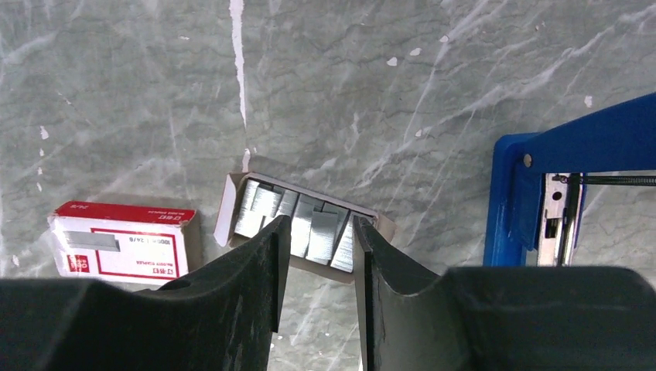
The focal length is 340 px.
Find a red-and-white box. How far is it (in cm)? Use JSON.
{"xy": [124, 243], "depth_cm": 16.7}
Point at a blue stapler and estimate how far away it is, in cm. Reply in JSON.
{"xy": [545, 161], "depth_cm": 13.0}
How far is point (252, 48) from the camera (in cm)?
15.1
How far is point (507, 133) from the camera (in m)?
0.161
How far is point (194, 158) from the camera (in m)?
0.168
